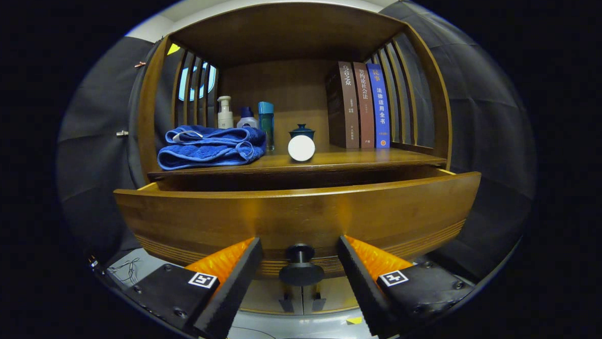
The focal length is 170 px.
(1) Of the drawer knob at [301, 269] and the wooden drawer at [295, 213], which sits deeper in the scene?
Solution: The wooden drawer is more distant.
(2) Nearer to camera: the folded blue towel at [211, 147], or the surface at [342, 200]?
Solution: The closer one is the surface at [342, 200].
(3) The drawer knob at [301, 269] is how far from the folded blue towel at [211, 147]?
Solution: It comes to 22.2 cm.
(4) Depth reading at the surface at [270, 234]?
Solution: That's 14.3 cm.
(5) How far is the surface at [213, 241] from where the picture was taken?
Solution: 14.4 cm, roughly.
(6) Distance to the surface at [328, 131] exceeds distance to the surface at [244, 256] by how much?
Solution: by 43.5 cm
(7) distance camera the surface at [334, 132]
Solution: 47.4 cm or so.
